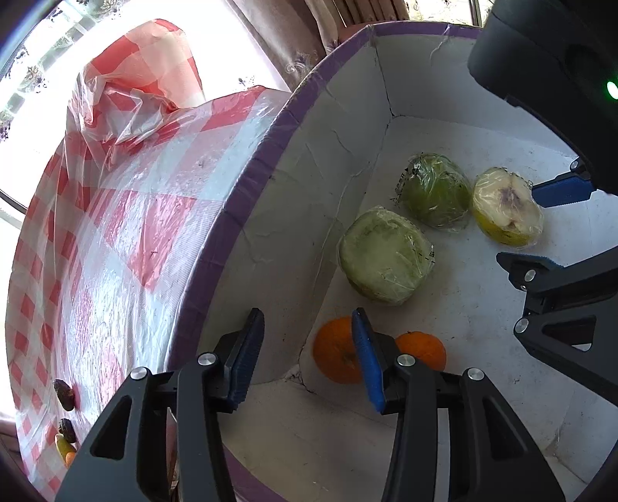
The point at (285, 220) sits 12.5 centimeters from the camera.
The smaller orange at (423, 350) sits 11.2 centimeters from the camera.
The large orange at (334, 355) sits 12.9 centimeters from the camera.
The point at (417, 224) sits 17.5 centimeters from the camera.
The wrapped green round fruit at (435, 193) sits 14.8 centimeters from the camera.
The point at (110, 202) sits 21.2 centimeters from the camera.
